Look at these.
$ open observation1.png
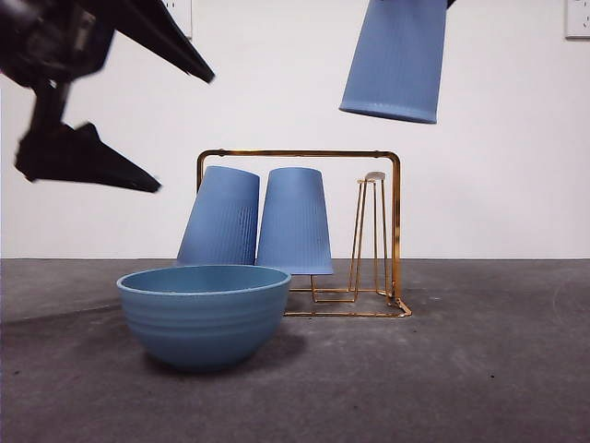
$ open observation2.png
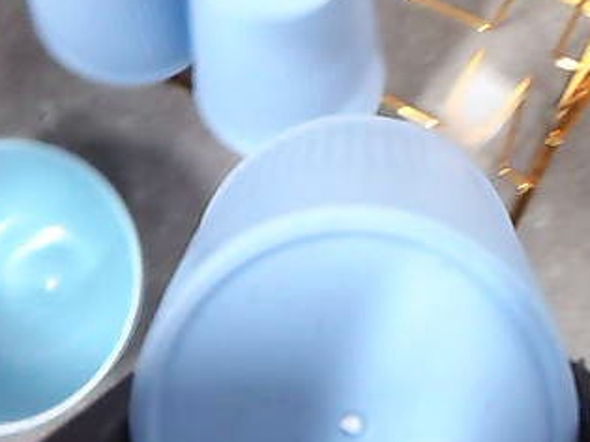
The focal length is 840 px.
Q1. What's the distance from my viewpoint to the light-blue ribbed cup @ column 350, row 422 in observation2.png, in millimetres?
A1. 105 mm.

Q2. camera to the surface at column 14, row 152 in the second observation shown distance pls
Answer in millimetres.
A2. 362 mm.

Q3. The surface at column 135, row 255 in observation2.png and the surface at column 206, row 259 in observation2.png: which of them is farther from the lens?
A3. The surface at column 135, row 255 in observation2.png.

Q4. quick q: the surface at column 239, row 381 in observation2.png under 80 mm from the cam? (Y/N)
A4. N.

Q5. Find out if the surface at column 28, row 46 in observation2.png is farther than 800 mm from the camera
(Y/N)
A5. N.

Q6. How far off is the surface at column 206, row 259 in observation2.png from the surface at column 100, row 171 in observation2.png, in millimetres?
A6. 325 mm.

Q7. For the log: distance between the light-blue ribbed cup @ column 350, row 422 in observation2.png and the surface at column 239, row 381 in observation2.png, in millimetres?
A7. 15 mm.

